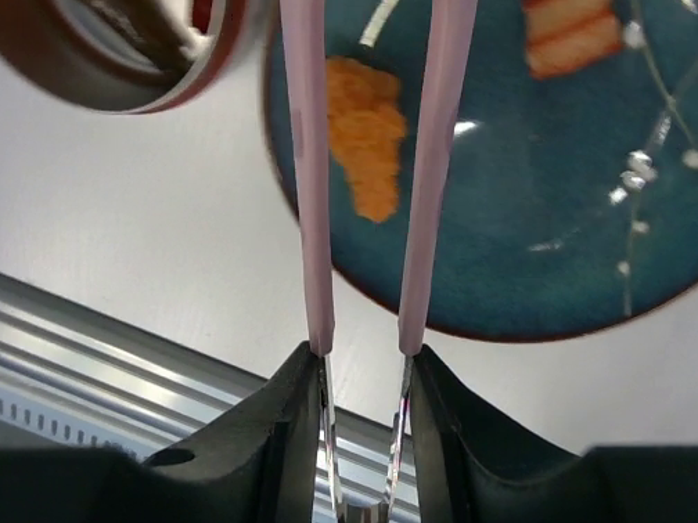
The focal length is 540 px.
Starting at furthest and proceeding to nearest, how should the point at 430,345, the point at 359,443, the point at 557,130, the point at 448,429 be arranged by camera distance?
the point at 359,443
the point at 430,345
the point at 557,130
the point at 448,429

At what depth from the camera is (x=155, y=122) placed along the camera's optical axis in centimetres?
27.7

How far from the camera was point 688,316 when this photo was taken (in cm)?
27.0

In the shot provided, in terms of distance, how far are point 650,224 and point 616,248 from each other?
0.017 metres

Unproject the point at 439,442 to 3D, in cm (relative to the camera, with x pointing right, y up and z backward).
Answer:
(1.4, -2.8, -8.2)

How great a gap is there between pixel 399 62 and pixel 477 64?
0.032m

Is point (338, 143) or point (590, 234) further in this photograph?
point (590, 234)

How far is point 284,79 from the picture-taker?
22.1 centimetres

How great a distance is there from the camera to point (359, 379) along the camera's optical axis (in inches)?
13.26

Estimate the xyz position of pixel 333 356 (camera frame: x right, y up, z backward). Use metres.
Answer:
(-0.010, -0.058, -0.332)

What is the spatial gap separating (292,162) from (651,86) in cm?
15.1

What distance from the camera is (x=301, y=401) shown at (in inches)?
3.97

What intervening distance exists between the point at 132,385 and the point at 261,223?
174 mm

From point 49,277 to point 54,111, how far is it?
0.368 ft

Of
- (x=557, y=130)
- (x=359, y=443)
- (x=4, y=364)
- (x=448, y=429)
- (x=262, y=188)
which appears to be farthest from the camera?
(x=4, y=364)

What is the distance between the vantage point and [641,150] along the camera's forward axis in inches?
8.88

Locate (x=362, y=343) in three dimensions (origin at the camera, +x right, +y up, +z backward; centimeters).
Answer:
(0.8, -4.9, -32.2)

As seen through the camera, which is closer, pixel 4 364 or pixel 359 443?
pixel 359 443

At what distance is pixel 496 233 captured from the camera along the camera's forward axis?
0.258m

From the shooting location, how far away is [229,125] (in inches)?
10.61

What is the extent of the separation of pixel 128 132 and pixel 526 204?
202mm

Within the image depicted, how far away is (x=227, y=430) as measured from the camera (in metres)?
0.086
